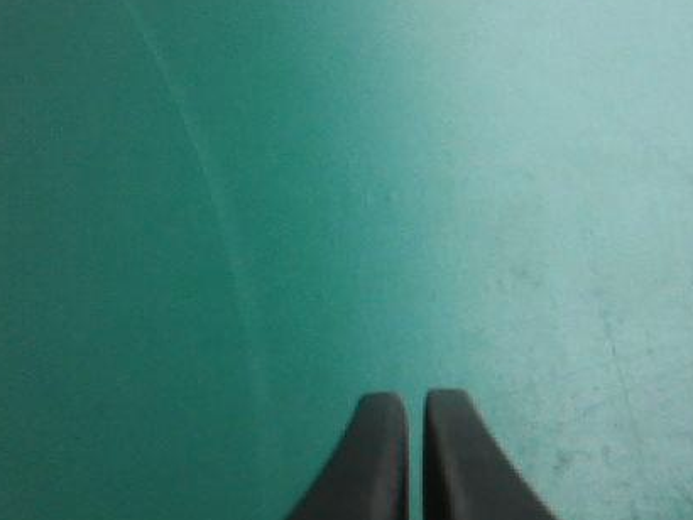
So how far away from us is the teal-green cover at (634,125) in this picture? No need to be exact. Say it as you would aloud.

thirty-eight centimetres

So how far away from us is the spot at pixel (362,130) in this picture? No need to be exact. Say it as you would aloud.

forty-one centimetres

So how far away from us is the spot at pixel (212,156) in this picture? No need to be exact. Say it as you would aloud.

forty-one centimetres

